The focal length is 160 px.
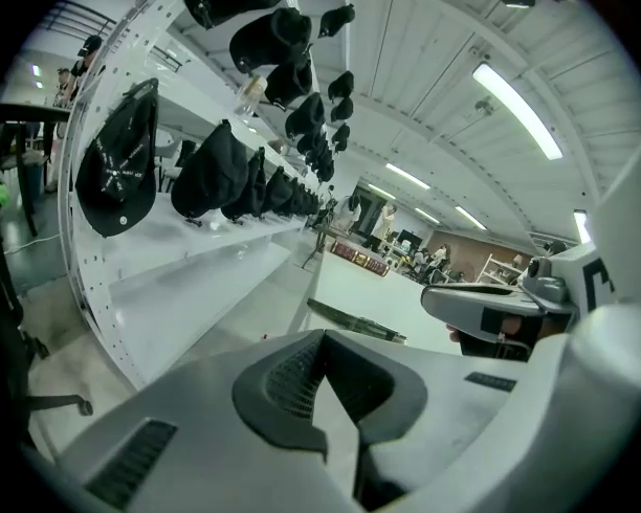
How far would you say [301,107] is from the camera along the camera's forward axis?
1.738ft

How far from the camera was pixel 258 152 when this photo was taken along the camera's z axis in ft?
1.524

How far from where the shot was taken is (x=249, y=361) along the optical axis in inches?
2.57

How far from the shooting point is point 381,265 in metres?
0.542

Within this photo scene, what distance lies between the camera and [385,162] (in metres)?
3.794

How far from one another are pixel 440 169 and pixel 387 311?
4.114 meters

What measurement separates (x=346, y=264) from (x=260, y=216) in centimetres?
50.8

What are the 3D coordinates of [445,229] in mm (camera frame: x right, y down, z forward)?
(4165, -879, 4405)

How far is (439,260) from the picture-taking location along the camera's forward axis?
3.614 m

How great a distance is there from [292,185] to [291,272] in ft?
4.150

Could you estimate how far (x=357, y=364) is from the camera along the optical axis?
0.075m

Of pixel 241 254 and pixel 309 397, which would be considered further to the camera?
pixel 241 254

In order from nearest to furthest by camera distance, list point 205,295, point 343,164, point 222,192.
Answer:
point 222,192 → point 205,295 → point 343,164

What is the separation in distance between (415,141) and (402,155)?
80.4 centimetres

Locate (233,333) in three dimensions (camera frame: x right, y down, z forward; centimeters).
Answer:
(-55.2, 48.8, 87.5)

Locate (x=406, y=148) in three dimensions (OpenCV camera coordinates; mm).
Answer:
(1878, -2365, 2773)

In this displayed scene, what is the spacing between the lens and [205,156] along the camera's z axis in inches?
10.24

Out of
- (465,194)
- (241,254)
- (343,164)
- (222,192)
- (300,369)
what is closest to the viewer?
(300,369)

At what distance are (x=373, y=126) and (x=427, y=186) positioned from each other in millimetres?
1924

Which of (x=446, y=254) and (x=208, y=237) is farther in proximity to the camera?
(x=446, y=254)

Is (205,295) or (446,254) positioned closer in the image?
(205,295)

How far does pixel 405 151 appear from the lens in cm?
290.3

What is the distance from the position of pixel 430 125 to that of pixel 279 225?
2.849 m
